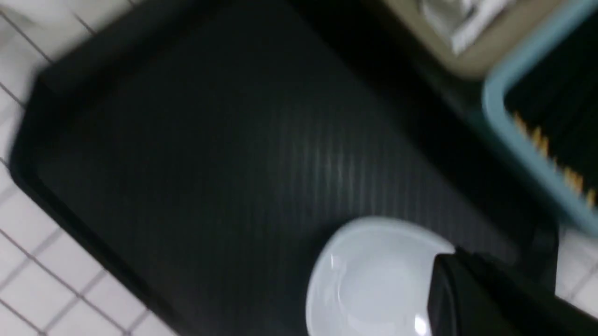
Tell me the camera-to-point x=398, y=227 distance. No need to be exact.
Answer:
36 cm.
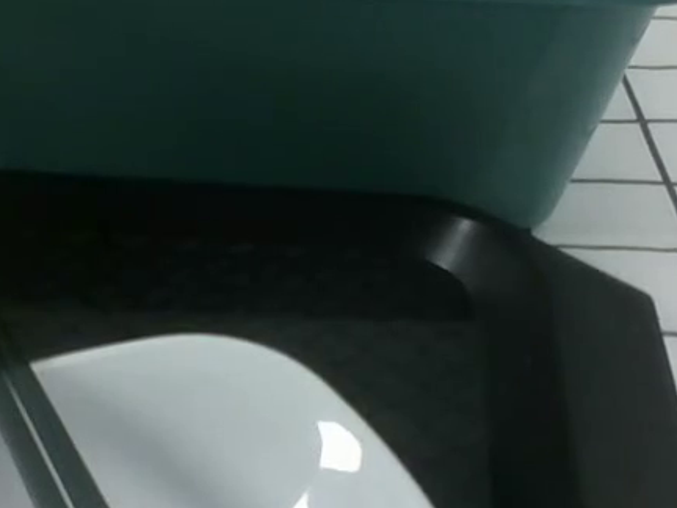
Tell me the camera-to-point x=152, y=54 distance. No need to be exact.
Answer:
37 cm.
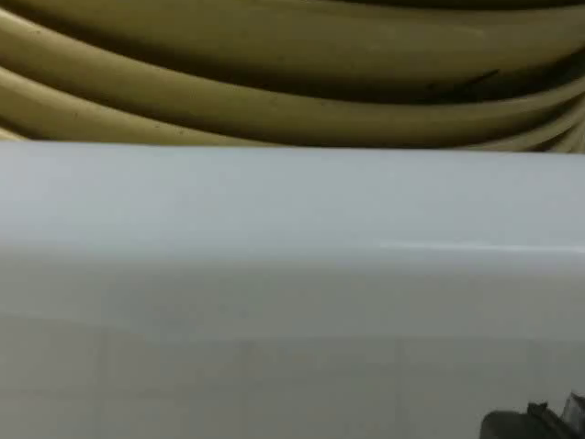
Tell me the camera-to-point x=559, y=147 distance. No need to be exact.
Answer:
22 cm.
